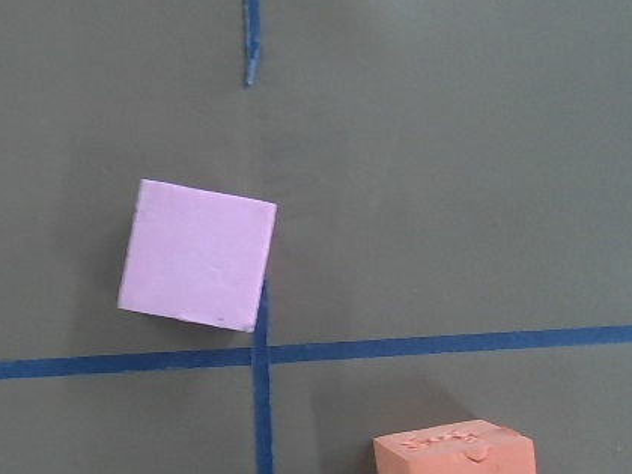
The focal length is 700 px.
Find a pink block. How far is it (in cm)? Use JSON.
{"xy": [197, 253], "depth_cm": 33.4}
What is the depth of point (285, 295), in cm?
39.7
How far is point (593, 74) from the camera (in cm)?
40.7
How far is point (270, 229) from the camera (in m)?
0.34
